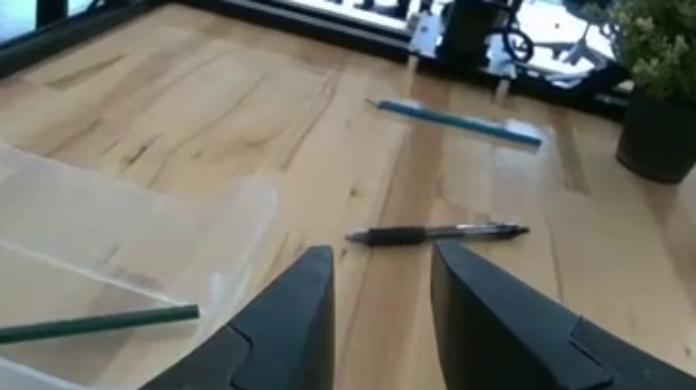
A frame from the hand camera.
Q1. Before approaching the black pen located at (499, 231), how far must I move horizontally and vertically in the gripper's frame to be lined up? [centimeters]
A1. right: 11.4, down: 14.3

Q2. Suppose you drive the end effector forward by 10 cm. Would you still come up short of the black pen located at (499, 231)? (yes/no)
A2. Yes

